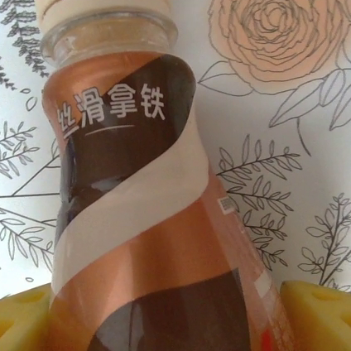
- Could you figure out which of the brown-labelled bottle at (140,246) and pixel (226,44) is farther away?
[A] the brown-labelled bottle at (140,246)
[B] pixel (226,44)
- [B]
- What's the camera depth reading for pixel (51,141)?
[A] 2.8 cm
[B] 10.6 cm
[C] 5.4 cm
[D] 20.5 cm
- [B]
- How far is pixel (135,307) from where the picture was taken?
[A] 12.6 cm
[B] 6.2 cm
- [B]
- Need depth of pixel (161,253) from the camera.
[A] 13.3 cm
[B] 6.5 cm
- [B]
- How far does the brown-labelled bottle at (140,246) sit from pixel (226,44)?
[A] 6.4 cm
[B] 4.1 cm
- [A]
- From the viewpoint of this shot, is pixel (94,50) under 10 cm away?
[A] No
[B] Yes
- [B]
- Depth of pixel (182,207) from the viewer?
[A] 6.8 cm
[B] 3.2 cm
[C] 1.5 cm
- [A]
